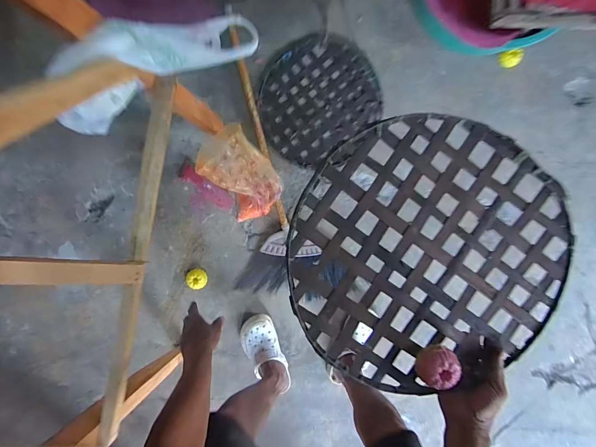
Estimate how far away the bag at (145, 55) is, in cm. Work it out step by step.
Opposite edges: (57, 120), (246, 19)
Real size ≈ 29.0 cm
Size in the image = √((246 − 57)² + (120 − 19)²) = 214 px
Focal length ≈ 340 px
Distance from the camera = focal length × real size / size in the image = 340 × 29.0 / 214 = 46.1 cm
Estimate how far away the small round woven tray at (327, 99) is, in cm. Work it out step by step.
Opposite edges: (265, 135), (368, 58)
Real size ≈ 37.9 cm
Size in the image = √((368 − 265)² + (135 − 58)²) = 129 px
Distance from the camera = focal length × real size / size in the image = 340 × 37.9 / 129 = 99.9 cm
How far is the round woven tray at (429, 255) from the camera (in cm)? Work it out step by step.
Opposite edges: (285, 242), (575, 242)
Real size ≈ 41.2 cm
Size in the image = 575 − 285 = 290 px
Distance from the camera = focal length × real size / size in the image = 340 × 41.2 / 290 = 48.3 cm
